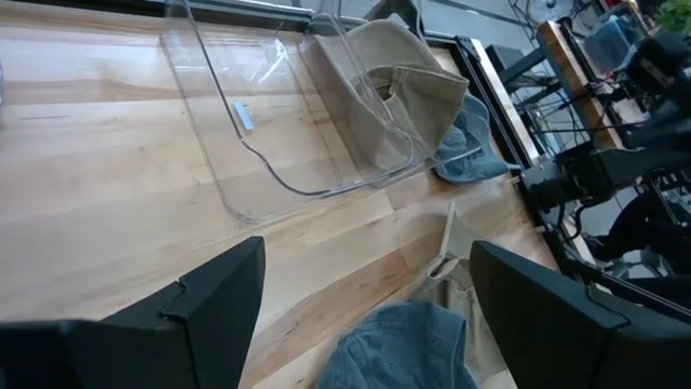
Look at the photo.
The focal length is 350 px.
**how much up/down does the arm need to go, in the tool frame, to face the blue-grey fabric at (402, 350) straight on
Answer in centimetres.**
22.5 down

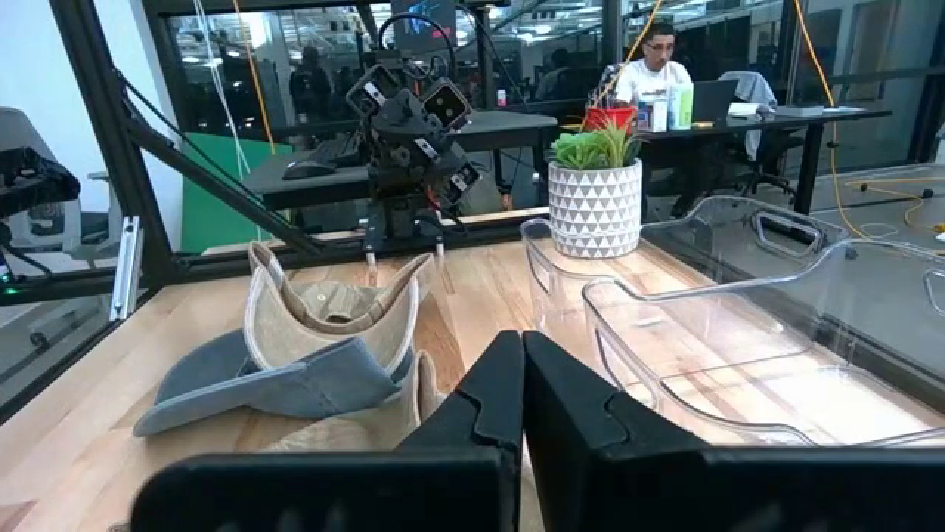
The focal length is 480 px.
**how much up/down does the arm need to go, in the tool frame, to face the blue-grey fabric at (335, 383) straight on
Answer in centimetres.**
14.5 down

